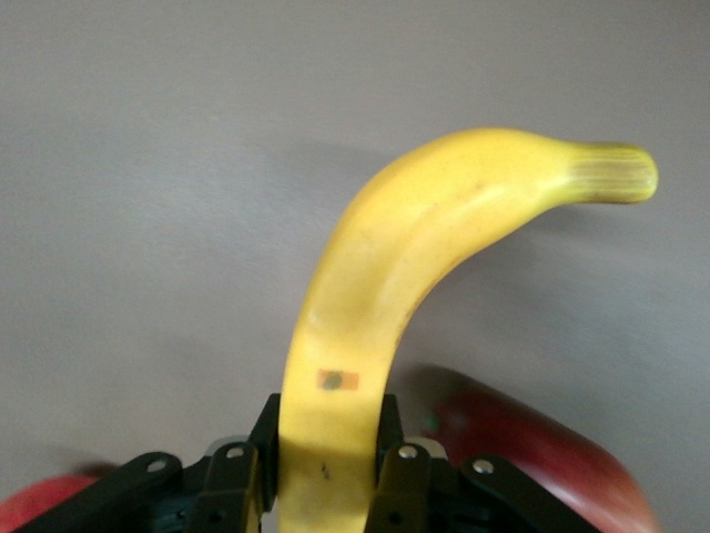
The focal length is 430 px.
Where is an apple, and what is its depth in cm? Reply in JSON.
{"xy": [482, 421], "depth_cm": 19.3}
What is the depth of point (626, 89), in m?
0.23
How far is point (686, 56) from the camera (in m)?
0.22
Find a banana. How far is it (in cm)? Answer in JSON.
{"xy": [462, 191], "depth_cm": 12.3}
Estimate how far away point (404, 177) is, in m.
0.13
